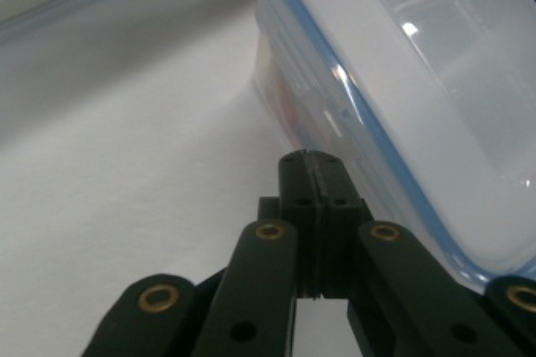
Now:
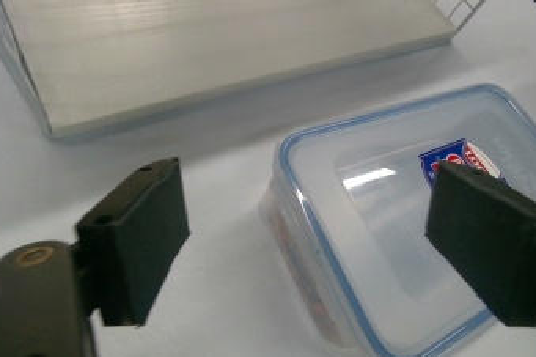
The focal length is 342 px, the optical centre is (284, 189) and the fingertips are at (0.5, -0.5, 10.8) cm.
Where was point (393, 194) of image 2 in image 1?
[478, 21]
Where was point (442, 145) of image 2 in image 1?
out of view
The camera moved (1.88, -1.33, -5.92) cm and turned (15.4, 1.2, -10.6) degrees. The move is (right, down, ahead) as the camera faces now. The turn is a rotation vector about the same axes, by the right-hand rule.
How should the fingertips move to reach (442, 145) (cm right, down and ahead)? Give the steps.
Match in image 1: out of view, so can't triangulate
Depth by eye ≈ 20.0 cm
Right of the camera = (x − centre x) × depth / focal length = (442 − 284) × 20.0 / 342 = 9.2 cm
Down from the camera = (y − centre y) × depth / focal length = (145 − 189) × 20.0 / 342 = -2.6 cm
From the fingertips = (right, down, depth) − fingertips = (9.2, -2.6, 20.0) − (0.5, -0.5, 10.8) = (8.7, -2.1, 9.2) cm
Between the fingers? no
